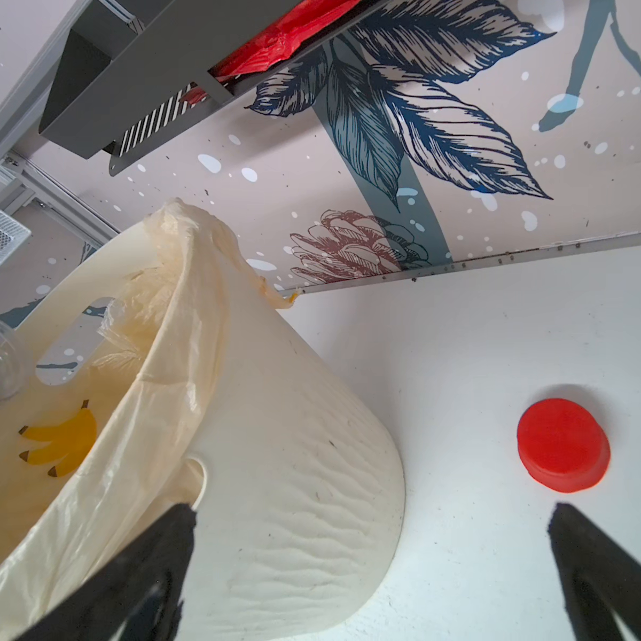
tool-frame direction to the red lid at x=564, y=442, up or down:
down
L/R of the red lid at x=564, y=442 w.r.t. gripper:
right
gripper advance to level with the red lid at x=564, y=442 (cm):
16.5
